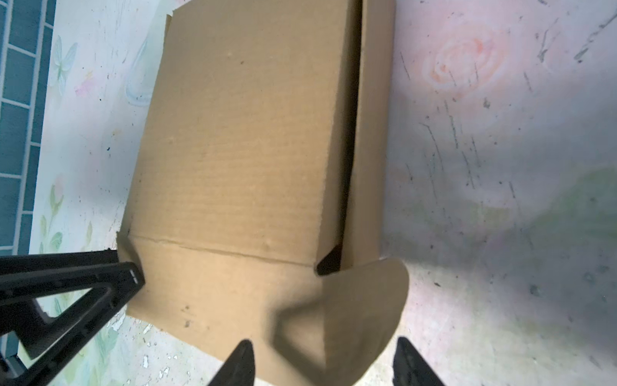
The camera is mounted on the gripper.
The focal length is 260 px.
Question: What's the depth of the point at x=614, y=212 in this frame?
Answer: Approx. 10.4 cm

Question: What's the range from the camera to the point at x=97, y=362?
Answer: Approx. 32.7 cm

Question: Give me the range from the camera to the point at x=455, y=28.
Answer: Approx. 14.4 cm

Question: Identify the one closer to the camera: the point at x=609, y=268 or the point at x=150, y=194.
Answer: The point at x=609, y=268

Question: Estimate the distance from the camera to the point at x=346, y=315.
Answer: Approx. 9.2 cm

